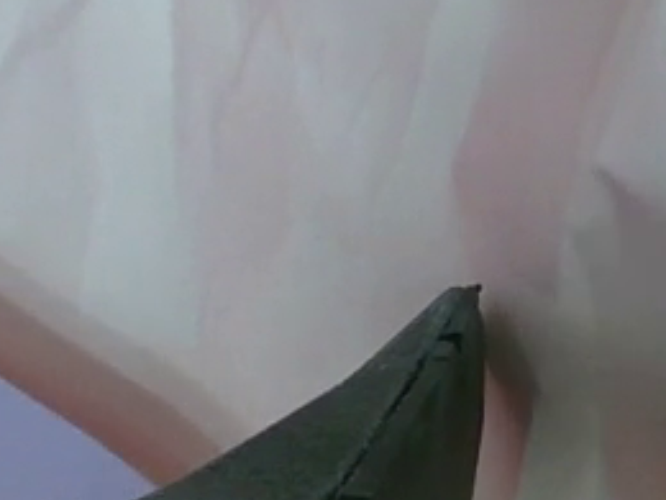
Give an estimate of the distance between the surface at <11, 411> and the surface at <259, 1>.
Approx. 9.1 cm.
Find the distance between the surface at <11, 411> and the camera.
Approx. 23.2 cm.
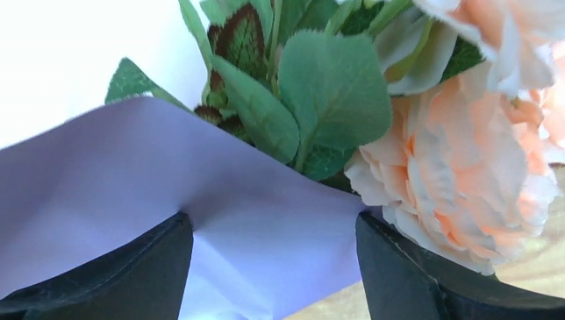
Give an estimate of the distance between the surface at <88, 122> and the surface at <350, 223>.
Approx. 9.5 cm.
Find the distance between the surface at <350, 223> and the camera.
Approx. 14.3 cm.
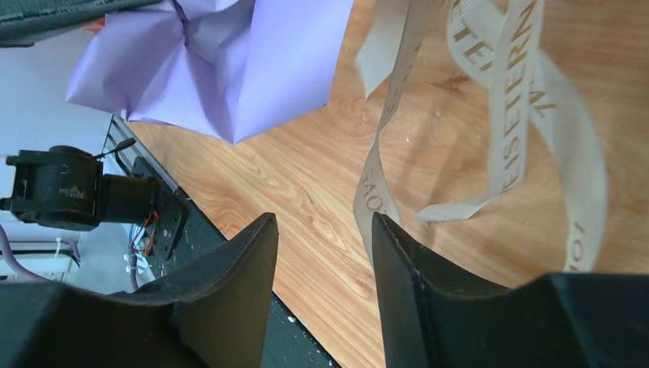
Give an estimate of the distance between the surface at <324, 62> and the surface at <475, 293>.
Approx. 7.6 cm.
Find the distance between the surface at <114, 202> and the camera.
Approx. 42.6 cm.
